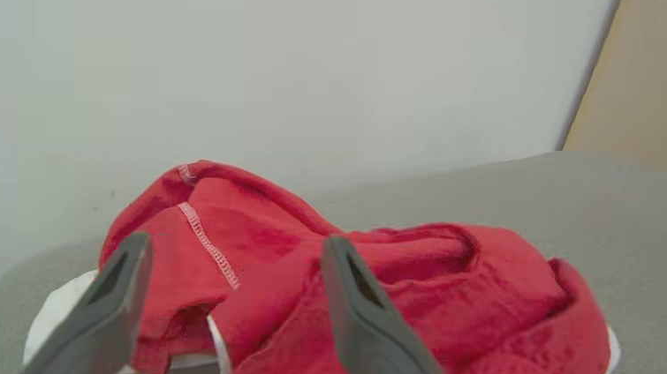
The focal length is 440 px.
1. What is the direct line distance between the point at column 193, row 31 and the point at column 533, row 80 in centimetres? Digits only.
78.8
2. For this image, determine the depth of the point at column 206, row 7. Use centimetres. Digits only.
56.8
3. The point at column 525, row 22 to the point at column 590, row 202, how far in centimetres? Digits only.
52.9
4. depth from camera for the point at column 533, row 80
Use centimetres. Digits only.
106.2
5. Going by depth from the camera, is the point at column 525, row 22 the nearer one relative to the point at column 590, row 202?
Nope.
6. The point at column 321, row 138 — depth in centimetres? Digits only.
77.7
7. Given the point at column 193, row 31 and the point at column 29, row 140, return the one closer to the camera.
point at column 29, row 140
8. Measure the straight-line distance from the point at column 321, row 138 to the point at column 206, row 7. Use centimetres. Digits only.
29.8
